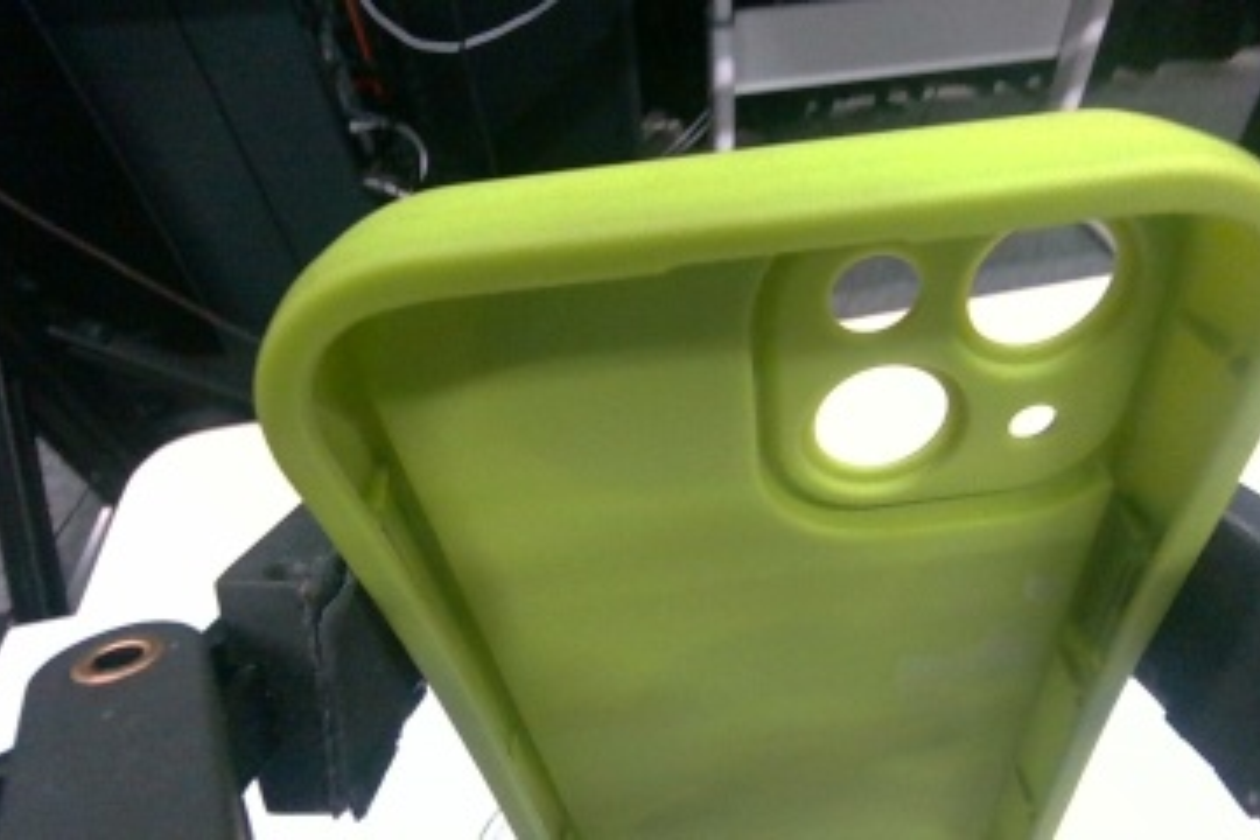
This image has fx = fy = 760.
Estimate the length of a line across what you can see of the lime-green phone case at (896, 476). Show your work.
True size ≈ 7.9 cm
Endpoints: (288, 476), (1237, 476)
Size in pixels = 1237 − 288 = 949 px
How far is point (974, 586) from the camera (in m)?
0.082
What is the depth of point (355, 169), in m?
1.023
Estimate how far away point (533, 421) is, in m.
0.068
